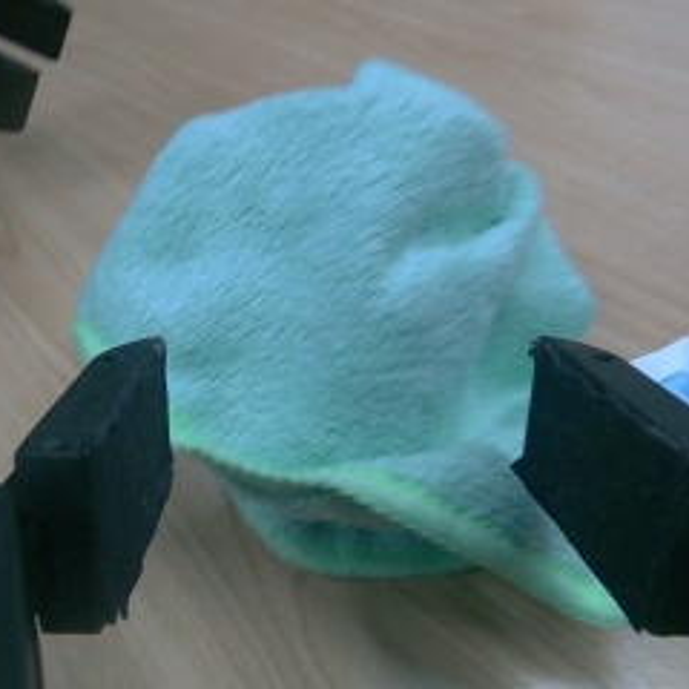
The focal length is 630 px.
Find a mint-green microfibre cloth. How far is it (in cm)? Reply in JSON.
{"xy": [334, 259], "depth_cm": 11.0}
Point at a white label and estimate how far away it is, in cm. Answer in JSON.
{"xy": [687, 366], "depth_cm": 16.7}
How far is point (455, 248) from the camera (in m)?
0.116
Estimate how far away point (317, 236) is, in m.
0.113
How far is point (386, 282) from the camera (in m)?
0.105
